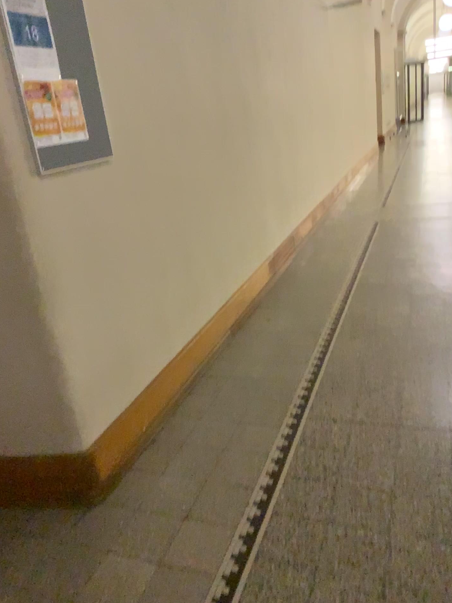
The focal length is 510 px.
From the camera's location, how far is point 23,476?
197 cm

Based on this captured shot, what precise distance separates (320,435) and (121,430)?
864 mm

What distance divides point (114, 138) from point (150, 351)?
0.97 meters

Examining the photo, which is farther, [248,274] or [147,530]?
[248,274]

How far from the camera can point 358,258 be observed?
183 inches

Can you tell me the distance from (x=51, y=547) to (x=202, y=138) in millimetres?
2215

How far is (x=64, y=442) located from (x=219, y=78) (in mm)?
2366

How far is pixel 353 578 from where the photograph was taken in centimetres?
155

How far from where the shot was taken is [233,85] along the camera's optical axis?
3.40m

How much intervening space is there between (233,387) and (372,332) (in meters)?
1.01

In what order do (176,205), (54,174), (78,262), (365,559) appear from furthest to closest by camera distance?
(176,205), (78,262), (54,174), (365,559)

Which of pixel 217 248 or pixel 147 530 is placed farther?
pixel 217 248

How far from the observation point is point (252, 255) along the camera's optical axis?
3.85 m

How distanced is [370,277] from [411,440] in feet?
7.17

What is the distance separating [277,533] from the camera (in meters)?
1.75

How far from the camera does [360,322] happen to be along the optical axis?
3330 mm

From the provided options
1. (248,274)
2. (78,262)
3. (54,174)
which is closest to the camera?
(54,174)

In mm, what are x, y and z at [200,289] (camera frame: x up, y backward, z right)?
(72, -2966, -149)

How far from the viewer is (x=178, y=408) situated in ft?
8.51

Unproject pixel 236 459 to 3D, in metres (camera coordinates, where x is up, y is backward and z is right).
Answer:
(-0.67, -2.16, 0.04)

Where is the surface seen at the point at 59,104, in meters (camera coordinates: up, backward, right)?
(0.69, -1.76, -0.58)

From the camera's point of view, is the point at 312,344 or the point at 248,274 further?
the point at 248,274

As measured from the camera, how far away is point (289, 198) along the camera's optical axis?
485 cm
